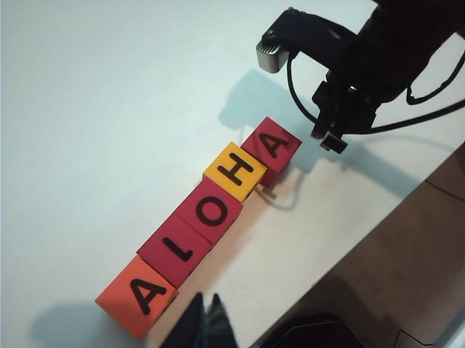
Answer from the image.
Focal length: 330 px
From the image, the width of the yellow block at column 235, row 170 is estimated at 5.2 cm.
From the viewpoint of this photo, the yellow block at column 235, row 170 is 35.1 cm away.
